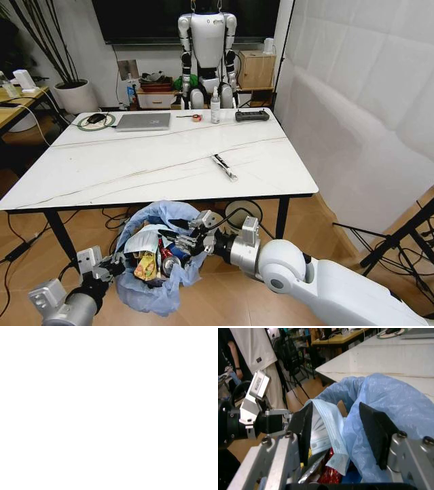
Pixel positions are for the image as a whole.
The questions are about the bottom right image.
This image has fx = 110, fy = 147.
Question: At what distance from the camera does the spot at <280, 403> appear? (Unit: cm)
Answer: About 137.4 cm.

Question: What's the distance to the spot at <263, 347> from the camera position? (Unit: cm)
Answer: About 111.9 cm.

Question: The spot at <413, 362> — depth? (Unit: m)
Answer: About 0.487 m.

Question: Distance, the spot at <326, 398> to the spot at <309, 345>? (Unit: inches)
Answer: About 108.2 in.

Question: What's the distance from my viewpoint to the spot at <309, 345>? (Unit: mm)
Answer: About 2706 mm.

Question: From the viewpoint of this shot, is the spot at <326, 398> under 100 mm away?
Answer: No.

